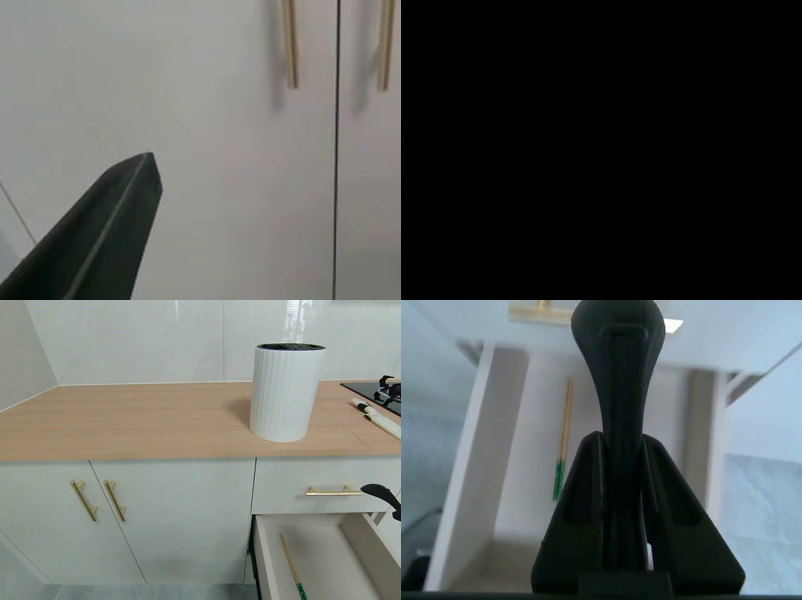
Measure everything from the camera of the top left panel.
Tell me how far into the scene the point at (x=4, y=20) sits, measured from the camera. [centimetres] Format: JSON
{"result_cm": 50.2}
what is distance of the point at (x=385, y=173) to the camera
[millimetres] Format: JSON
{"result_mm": 528}
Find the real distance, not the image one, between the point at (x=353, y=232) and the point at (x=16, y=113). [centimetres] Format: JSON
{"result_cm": 38.6}
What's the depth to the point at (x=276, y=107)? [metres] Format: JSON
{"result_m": 0.499}
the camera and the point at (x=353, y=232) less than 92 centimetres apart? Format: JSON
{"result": true}
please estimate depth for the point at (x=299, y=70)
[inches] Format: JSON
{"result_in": 18.4}
